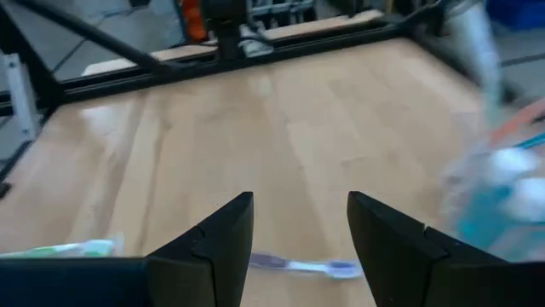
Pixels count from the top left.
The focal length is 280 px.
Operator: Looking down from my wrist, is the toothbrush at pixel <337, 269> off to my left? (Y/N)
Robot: N.
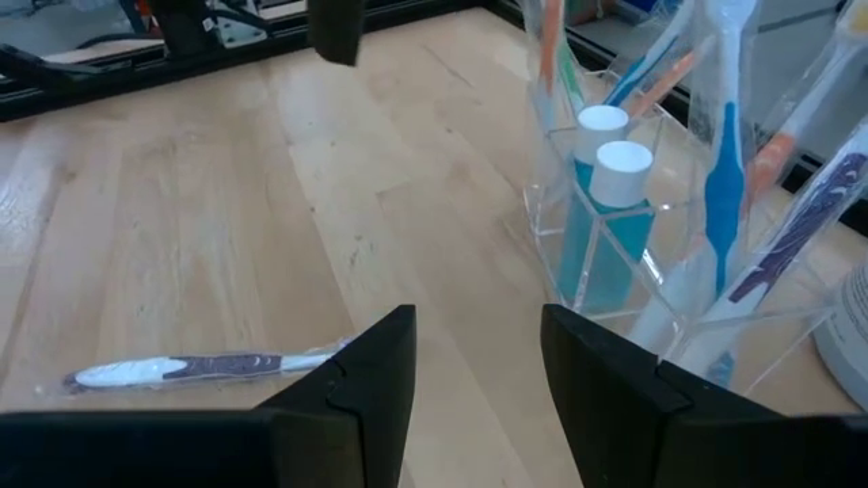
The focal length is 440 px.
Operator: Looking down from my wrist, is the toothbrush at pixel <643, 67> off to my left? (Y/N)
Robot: N.
